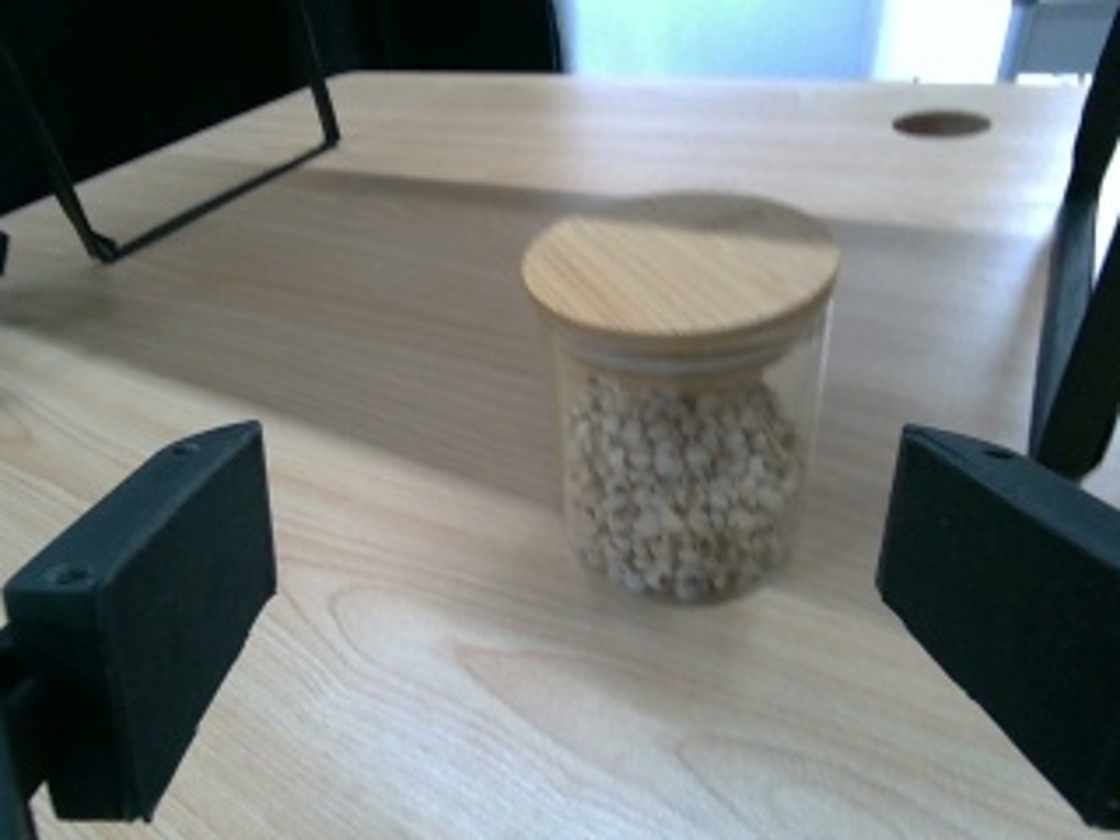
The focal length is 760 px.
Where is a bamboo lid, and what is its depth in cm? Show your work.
Position in the image: (673, 271)
Edge pixels: (523, 269), (838, 269)
Size in pixels = 838 - 523 = 315 px
True size ≈ 6.5 cm
Distance = focal length × true size / size in pixels = 760 × 6.5 / 315 = 15.7 cm
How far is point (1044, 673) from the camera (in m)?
0.072
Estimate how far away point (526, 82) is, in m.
0.628
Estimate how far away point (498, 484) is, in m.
0.238
